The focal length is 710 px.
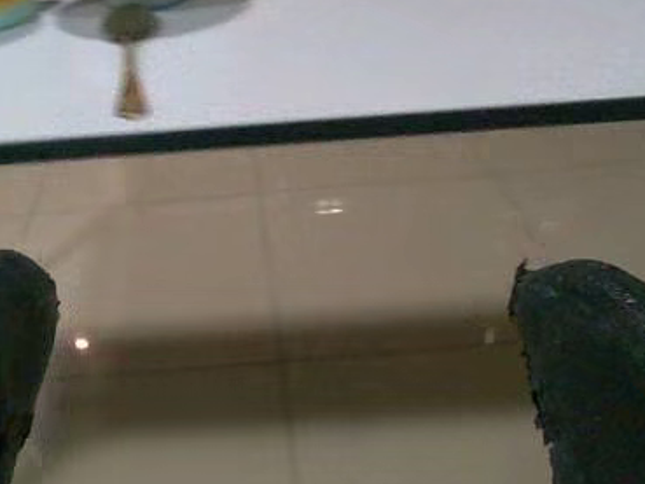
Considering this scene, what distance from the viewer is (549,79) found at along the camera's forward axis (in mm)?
406

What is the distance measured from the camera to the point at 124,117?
388 mm

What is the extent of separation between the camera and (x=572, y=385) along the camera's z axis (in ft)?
0.29

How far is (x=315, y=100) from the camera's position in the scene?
0.40 metres

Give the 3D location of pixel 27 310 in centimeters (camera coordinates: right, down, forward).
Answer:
(-3.8, 0.9, 8.7)

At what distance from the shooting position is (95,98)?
0.41 m

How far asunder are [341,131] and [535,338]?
298 millimetres

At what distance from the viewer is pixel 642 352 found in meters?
0.08

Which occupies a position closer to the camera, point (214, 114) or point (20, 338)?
point (20, 338)

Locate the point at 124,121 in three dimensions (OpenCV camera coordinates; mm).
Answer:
(-110, -68, 386)

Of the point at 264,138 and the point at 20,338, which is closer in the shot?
the point at 20,338

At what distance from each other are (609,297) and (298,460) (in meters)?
0.93

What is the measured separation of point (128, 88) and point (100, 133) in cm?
5.8

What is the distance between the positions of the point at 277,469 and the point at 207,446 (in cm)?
10.4

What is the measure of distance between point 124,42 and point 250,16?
0.09m

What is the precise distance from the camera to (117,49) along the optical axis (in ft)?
1.54

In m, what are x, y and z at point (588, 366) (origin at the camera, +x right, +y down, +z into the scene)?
(0.030, 0.014, 0.085)

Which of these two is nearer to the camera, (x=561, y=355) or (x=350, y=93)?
(x=561, y=355)

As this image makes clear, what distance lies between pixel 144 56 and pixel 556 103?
25.5 cm

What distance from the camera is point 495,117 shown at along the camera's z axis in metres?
0.39

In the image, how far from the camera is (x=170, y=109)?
397 millimetres
